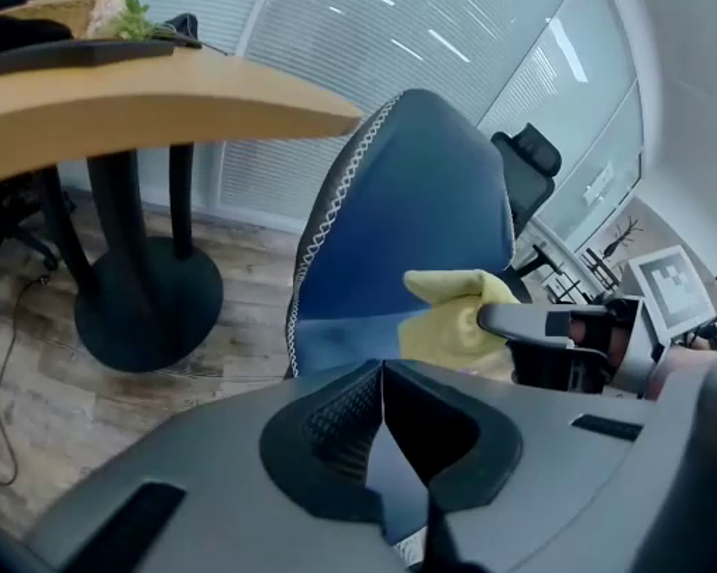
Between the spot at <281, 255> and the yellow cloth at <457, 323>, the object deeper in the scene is the spot at <281, 255>.
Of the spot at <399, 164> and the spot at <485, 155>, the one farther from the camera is the spot at <485, 155>.
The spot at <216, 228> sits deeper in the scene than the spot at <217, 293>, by 0.18 m.
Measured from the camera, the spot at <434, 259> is 0.35 m away.
